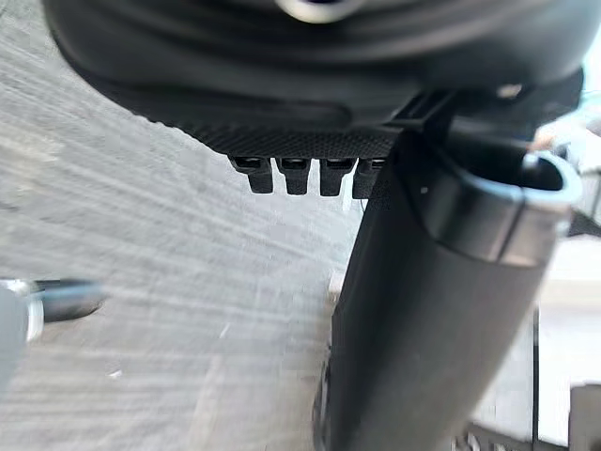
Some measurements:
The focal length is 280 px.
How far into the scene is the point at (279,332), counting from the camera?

From where the picture was taken, the point at (279,332) is about 0.822 metres away.

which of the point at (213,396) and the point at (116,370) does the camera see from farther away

Ranking the point at (213,396) and the point at (116,370) by depth, the farther comes out as the point at (213,396).

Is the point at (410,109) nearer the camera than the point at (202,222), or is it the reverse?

Of the point at (410,109) and the point at (202,222), the shallower in depth is the point at (410,109).

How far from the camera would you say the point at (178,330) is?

The point at (178,330) lies at roughly 0.625 metres from the camera.

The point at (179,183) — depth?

The camera is separated from the point at (179,183) by 0.643 metres.

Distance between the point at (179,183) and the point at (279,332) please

The actual distance between the point at (179,183) and the point at (279,332) is close to 0.485 metres.

